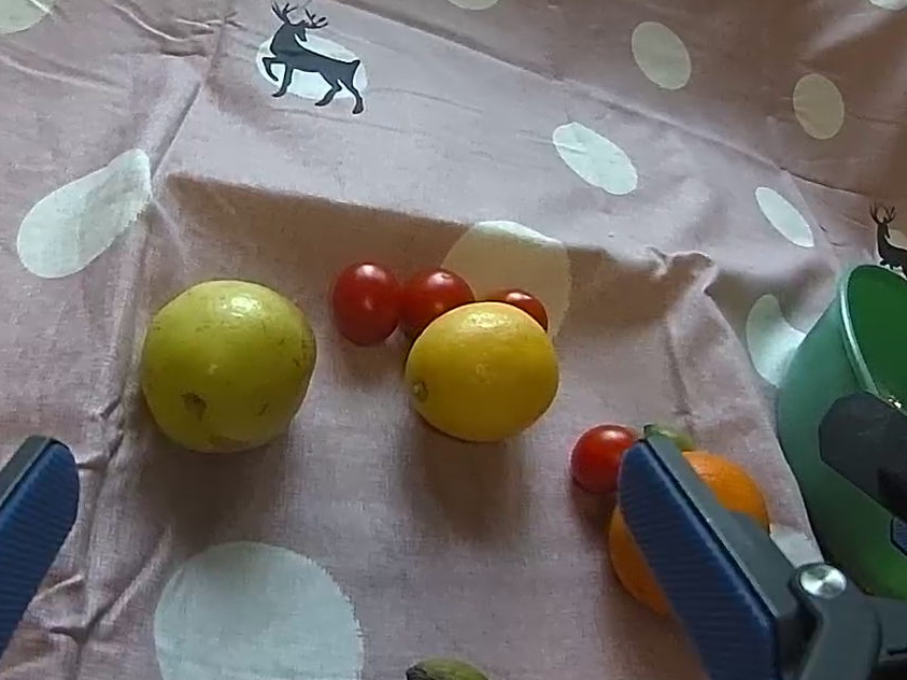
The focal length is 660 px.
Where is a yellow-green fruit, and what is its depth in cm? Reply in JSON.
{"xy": [227, 356], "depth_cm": 17.9}
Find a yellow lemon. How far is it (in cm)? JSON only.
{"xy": [484, 370], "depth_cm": 21.4}
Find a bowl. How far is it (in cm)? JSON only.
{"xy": [884, 341], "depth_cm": 30.7}
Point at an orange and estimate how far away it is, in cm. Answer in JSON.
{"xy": [730, 482], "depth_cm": 19.3}
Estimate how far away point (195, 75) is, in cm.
34.3
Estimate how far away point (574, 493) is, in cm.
23.5
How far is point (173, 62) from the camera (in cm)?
34.6
